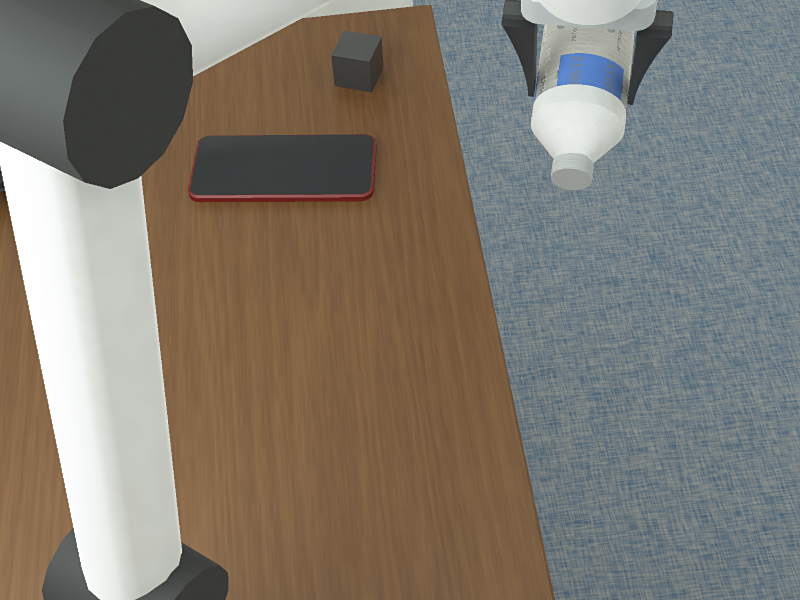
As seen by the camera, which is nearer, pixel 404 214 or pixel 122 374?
pixel 122 374

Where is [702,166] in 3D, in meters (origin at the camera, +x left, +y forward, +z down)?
(-0.506, 2.065, -0.223)

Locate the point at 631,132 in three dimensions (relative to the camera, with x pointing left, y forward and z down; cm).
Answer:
(-39.8, 212.4, -28.8)

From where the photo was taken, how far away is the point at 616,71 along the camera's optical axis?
0.909m

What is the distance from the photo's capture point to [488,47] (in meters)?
2.284

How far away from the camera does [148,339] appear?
0.503 metres

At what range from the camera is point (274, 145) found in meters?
1.048

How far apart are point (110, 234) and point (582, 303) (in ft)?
4.886

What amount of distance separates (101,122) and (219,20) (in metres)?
0.071

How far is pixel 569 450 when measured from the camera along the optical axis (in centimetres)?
172.7

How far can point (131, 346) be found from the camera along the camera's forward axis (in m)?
0.494

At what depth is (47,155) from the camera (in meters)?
0.407

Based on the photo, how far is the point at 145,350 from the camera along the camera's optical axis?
19.85 inches

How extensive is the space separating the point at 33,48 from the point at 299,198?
0.620m

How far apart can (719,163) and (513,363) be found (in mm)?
545

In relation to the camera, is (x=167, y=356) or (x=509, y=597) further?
(x=167, y=356)

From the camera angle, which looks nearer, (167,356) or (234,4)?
(234,4)
